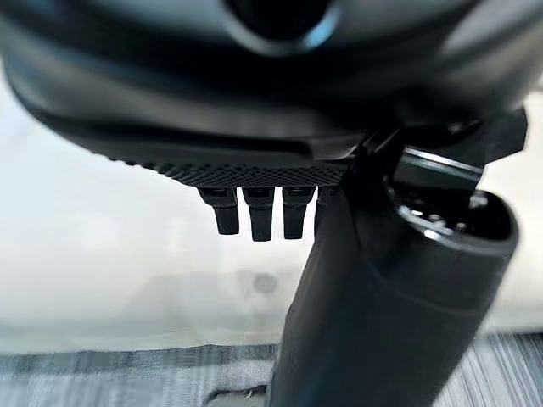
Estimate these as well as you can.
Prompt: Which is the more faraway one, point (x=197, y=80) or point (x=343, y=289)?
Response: point (x=343, y=289)

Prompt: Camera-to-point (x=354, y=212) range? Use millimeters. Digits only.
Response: 68

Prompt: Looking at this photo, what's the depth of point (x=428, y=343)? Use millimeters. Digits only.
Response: 65

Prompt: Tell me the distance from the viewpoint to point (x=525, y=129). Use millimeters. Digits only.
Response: 62

